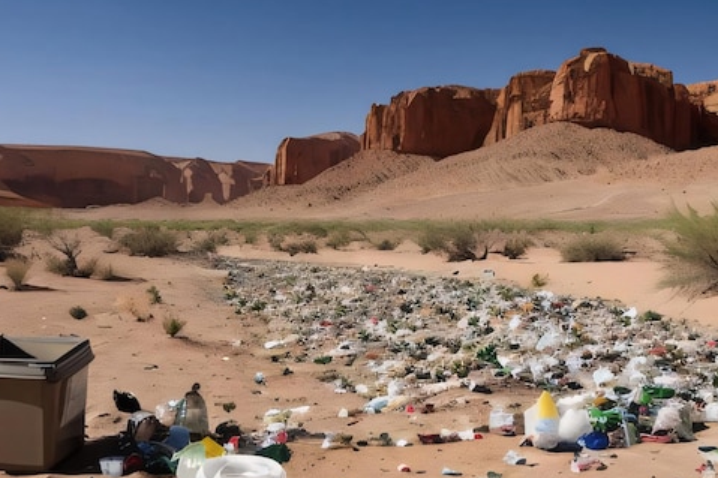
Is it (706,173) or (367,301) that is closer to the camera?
(367,301)

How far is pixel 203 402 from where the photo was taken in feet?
17.9

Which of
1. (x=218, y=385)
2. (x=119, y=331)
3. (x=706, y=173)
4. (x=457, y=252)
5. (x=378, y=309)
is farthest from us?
(x=706, y=173)

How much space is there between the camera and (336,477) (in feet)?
15.7

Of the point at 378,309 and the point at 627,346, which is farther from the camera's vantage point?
the point at 378,309

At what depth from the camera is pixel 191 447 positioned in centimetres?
455

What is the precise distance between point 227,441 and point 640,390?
366 centimetres

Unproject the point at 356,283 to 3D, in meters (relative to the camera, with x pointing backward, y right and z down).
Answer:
(-17.27, -0.07, 1.09)

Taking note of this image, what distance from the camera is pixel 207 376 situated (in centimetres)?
795

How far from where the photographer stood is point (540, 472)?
184 inches

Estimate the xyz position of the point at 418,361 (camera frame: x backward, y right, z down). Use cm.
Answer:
(-853, 72, 147)

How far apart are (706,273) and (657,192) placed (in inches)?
2071

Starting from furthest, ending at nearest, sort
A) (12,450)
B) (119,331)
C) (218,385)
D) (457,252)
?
(457,252) > (119,331) > (218,385) > (12,450)

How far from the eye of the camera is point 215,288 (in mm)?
17349

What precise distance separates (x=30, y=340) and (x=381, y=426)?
283cm

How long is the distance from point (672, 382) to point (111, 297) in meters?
10.6

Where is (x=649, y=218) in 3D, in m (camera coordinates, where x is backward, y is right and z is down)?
(-49.81, 20.56, -1.49)

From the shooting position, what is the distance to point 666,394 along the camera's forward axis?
6.25m

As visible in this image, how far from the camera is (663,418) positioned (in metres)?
5.35

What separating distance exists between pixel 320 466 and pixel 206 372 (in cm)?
347

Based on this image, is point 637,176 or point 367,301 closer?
point 367,301

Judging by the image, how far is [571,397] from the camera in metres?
6.24

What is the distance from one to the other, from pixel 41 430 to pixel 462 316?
7.82 meters
